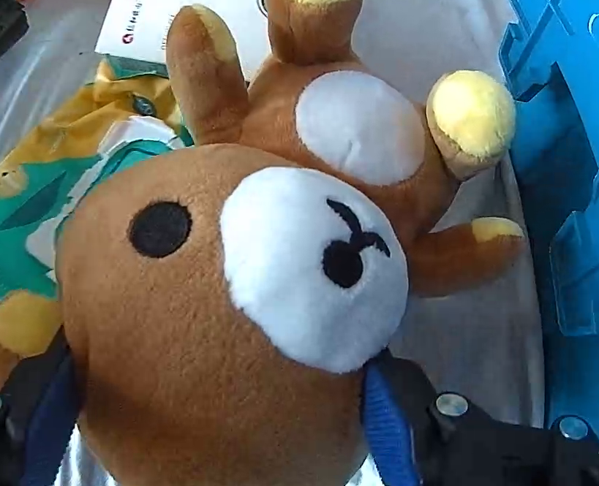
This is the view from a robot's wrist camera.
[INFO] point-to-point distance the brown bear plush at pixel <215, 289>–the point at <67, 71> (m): 0.232
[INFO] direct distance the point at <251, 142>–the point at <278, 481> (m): 0.099
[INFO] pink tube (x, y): no pink tube visible
